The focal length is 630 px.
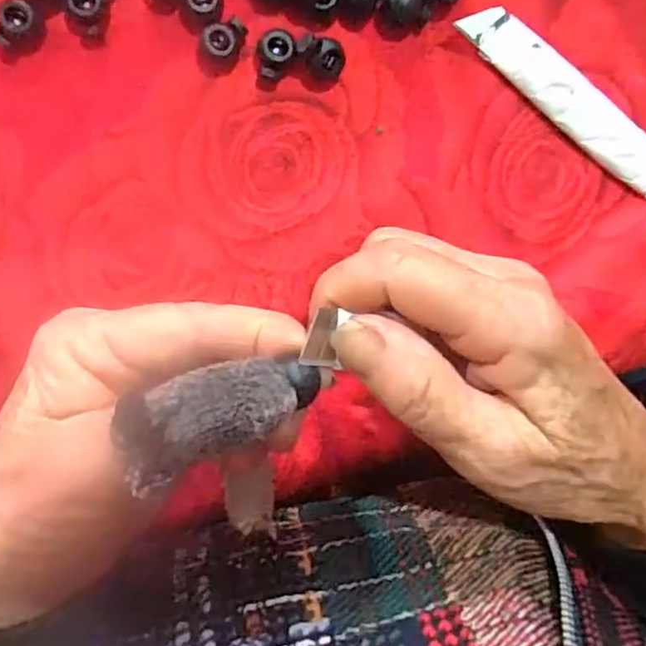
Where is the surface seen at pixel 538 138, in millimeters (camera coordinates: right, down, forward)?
(89, -77, 251)

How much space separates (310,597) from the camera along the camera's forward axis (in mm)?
216

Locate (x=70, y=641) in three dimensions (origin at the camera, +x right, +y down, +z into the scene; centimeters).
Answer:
(-7.7, 9.6, 20.5)

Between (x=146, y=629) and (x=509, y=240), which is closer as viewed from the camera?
(x=146, y=629)

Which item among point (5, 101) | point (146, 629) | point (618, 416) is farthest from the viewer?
point (5, 101)

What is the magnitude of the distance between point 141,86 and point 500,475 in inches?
7.57

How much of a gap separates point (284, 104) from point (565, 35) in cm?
12.0

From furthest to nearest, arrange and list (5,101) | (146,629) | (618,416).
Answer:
(5,101) > (146,629) > (618,416)

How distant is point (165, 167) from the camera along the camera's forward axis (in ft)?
0.816

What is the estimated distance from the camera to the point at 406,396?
170 millimetres

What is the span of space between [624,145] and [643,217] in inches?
1.24

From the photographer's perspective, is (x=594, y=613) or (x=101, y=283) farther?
(x=101, y=283)

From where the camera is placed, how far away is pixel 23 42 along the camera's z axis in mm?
232

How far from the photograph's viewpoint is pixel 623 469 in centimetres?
18.1

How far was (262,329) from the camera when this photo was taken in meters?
0.184

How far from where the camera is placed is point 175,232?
252mm

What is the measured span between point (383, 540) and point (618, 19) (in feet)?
0.748

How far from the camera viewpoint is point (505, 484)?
17.4 centimetres

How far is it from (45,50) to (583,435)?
232mm

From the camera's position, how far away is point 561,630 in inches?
8.04

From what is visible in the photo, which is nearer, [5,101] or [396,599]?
[396,599]

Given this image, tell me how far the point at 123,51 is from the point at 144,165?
0.145 feet

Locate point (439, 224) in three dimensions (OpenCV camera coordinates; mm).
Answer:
(48, -41, 256)
